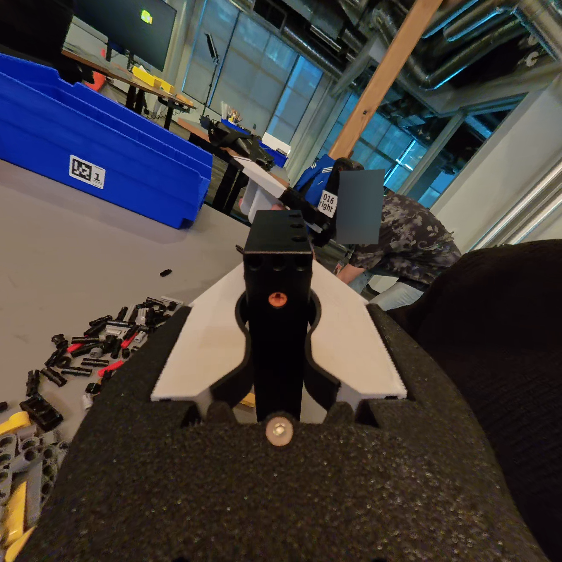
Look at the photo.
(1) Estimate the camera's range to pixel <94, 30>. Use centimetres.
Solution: 437.9
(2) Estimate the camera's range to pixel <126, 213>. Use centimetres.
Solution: 35.4
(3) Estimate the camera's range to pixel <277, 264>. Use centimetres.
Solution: 8.4
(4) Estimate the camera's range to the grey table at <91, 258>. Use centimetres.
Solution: 25.1
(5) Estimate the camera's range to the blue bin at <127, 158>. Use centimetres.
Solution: 31.7
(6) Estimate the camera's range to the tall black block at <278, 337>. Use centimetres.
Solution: 9.8
